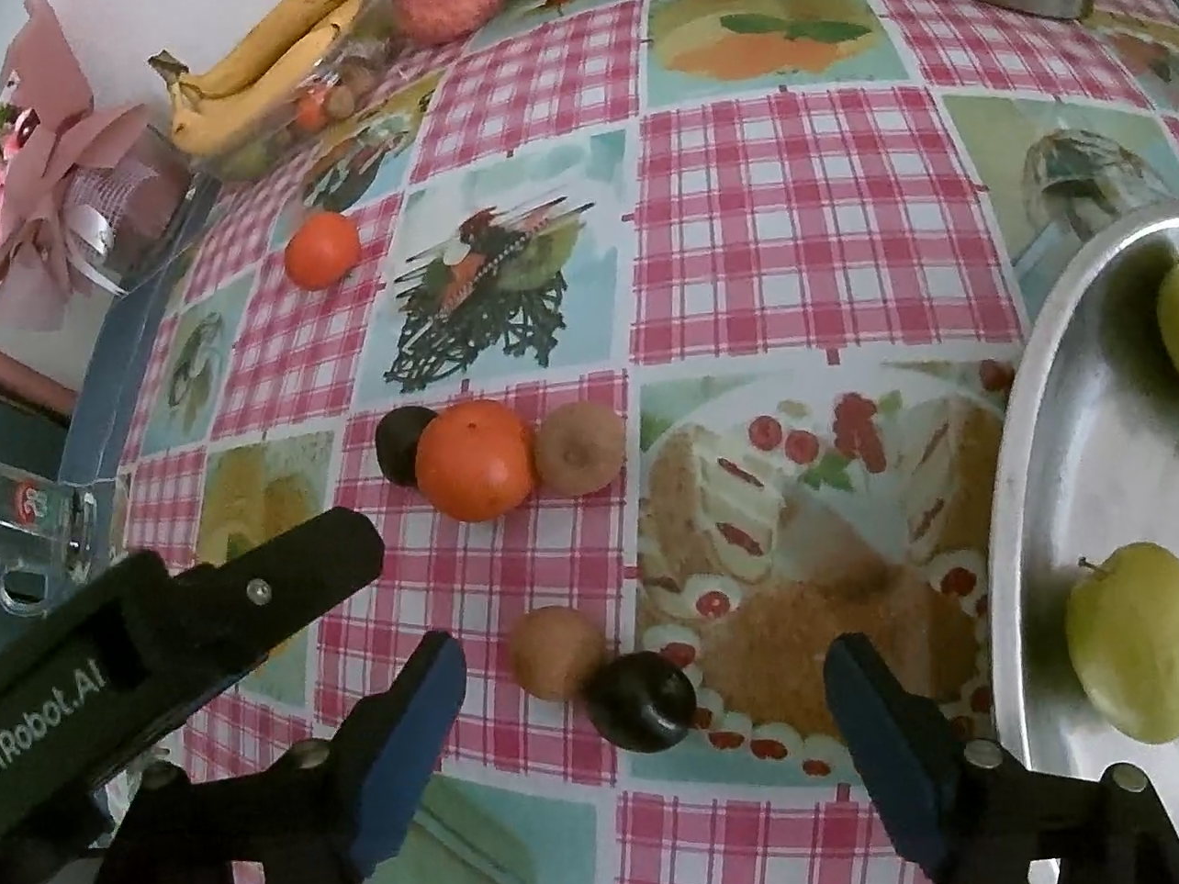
Input: Is the brown kiwi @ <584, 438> narrower than 1.1cm or not? Write 1 for yes and 0 for no.
Output: 0
Input: How must the orange @ <471, 463> translate in the camera frame (left/right, up/down, forward/back) to arrive where the brown kiwi @ <584, 438> is? (Unit: centimeters)
Output: right: 3.0cm, then up: 0.6cm, then back: 0.1cm
Input: Looking at the picture, would you say the metal tray @ <1109, 454> is left or right of the brown kiwi?
Output: right
